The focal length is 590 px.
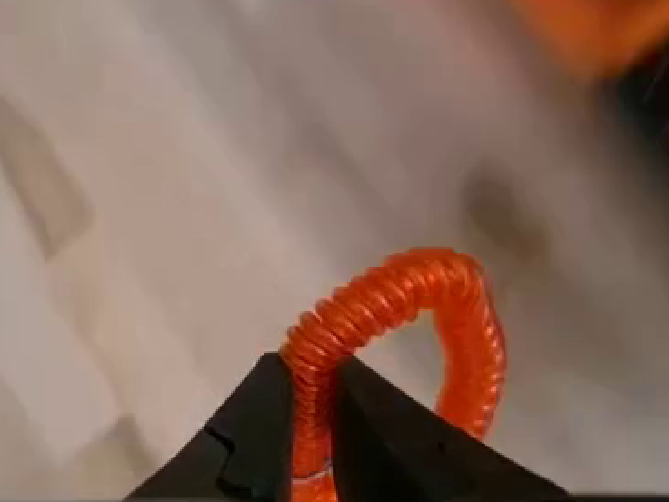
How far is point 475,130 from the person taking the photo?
196 mm

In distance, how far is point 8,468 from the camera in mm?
237

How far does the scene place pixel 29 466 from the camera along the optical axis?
0.770 ft

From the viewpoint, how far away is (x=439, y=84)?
0.198 meters

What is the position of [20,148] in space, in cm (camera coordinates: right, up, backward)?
(-13.0, 4.3, -23.3)

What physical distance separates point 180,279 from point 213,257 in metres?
0.016

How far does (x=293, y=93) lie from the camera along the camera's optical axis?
0.683 ft

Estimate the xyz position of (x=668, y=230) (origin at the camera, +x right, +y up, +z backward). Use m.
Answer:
(0.095, 0.006, -0.185)

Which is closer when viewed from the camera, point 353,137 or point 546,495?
point 546,495

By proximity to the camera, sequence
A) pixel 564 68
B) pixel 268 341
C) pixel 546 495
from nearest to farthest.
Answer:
pixel 546 495
pixel 564 68
pixel 268 341

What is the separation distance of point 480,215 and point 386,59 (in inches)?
2.35

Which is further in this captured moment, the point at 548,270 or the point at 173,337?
the point at 173,337

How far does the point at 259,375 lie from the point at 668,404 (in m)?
0.145

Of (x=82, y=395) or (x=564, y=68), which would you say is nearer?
(x=564, y=68)

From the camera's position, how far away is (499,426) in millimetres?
196

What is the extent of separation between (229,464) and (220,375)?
157 millimetres

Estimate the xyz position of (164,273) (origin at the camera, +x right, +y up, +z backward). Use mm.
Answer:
(-65, -9, -220)

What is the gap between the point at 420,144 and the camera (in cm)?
19.9

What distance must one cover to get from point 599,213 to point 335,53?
0.319ft

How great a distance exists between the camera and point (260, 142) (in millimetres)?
211

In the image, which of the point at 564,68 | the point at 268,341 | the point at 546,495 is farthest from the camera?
the point at 268,341

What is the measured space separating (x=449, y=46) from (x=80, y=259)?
6.17 inches

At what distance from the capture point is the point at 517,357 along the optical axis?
194mm
